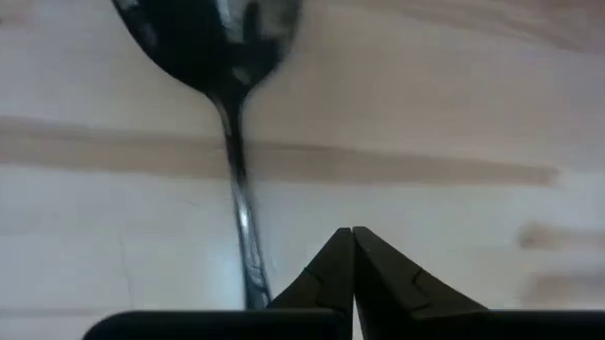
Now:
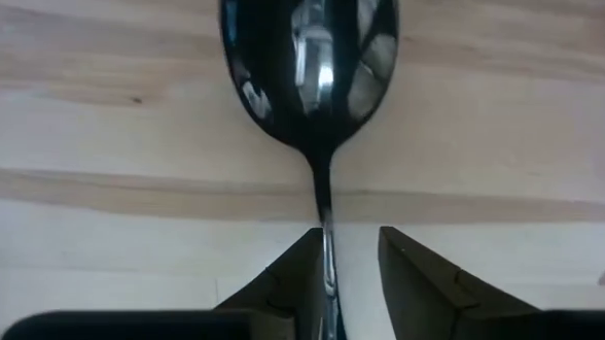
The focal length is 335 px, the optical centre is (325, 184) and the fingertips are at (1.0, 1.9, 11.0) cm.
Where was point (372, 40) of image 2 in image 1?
out of view
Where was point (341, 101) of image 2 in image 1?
[249, 37]
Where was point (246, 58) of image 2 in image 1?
out of view
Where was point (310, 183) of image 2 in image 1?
[220, 135]
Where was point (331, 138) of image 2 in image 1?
[240, 83]
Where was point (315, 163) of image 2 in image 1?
[224, 113]
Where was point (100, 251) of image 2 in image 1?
out of view
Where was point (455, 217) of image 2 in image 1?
[375, 177]
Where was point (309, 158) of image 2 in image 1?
[217, 105]
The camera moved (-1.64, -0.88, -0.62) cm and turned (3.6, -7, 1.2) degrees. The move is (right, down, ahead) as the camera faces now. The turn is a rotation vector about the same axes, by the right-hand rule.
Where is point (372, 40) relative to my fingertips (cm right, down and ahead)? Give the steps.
In image 1: out of view, so can't triangulate
Depth by eye ≈ 9.0 cm
Right of the camera = (x - centre x) × depth / focal length = (372 - 325) × 9.0 / 335 = 1.3 cm
Down from the camera = (y - centre y) × depth / focal length = (40 - 184) × 9.0 / 335 = -3.9 cm
From the fingertips = (right, down, depth) - fingertips = (1.3, -3.9, 9.0) - (1.0, 1.9, 11.0) = (0.3, -5.8, -2.0) cm
Between the fingers? no
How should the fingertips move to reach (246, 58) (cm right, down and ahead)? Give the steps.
In image 1: out of view, so can't triangulate
Depth by eye ≈ 9.1 cm
Right of the camera = (x - centre x) × depth / focal length = (246 - 325) × 9.1 / 335 = -2.1 cm
Down from the camera = (y - centre y) × depth / focal length = (58 - 184) × 9.1 / 335 = -3.4 cm
From the fingertips = (right, down, depth) - fingertips = (-2.1, -3.4, 9.1) - (1.0, 1.9, 11.0) = (-3.1, -5.3, -1.9) cm
Between the fingers? no
